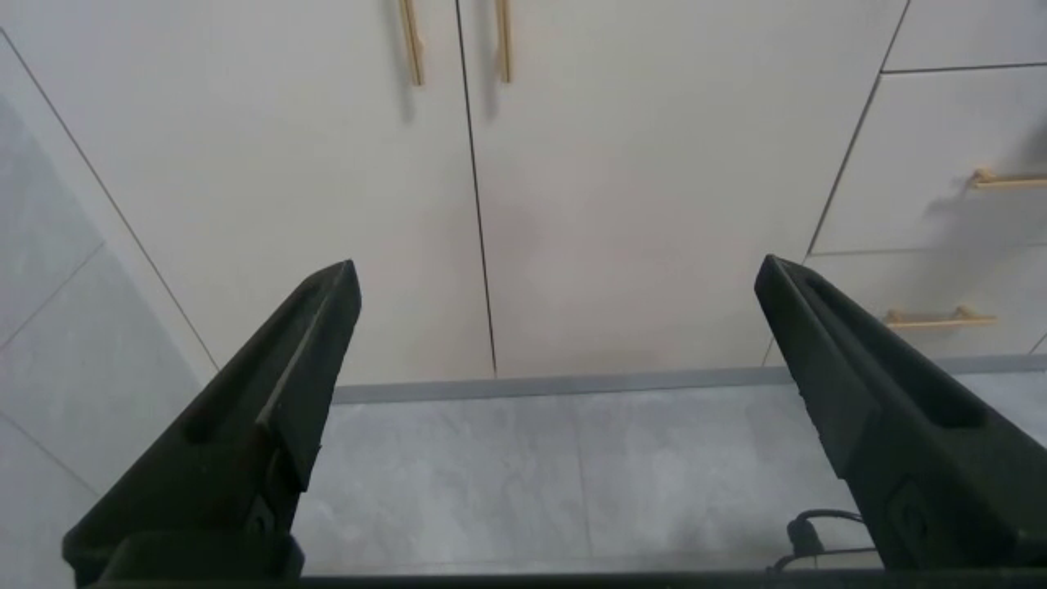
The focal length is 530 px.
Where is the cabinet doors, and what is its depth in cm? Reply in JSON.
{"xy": [656, 180], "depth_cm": 59.5}
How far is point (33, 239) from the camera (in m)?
0.51
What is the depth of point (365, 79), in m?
0.50
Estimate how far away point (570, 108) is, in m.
0.53
